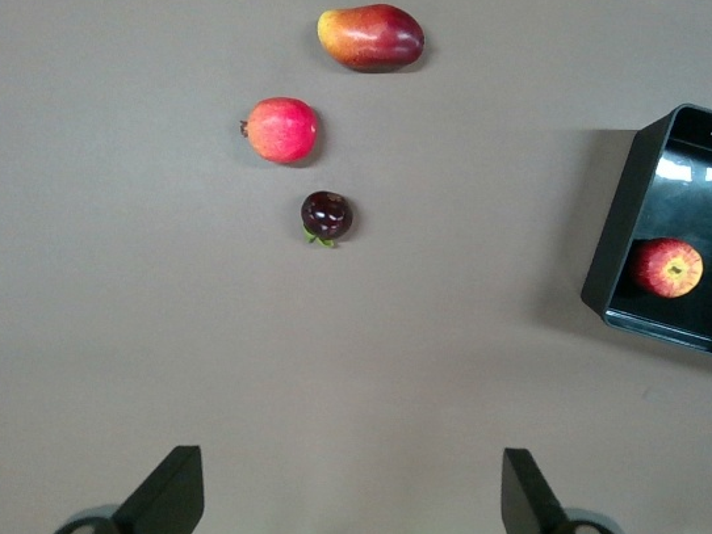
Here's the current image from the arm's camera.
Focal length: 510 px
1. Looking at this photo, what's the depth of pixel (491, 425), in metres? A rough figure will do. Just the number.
0.66
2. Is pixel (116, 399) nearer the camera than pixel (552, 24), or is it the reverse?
pixel (552, 24)
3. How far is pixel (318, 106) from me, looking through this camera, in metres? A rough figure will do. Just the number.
0.63
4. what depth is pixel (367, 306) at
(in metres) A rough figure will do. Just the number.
0.66
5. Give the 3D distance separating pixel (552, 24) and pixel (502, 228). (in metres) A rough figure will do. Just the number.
0.25
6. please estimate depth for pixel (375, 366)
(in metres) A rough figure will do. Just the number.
0.67
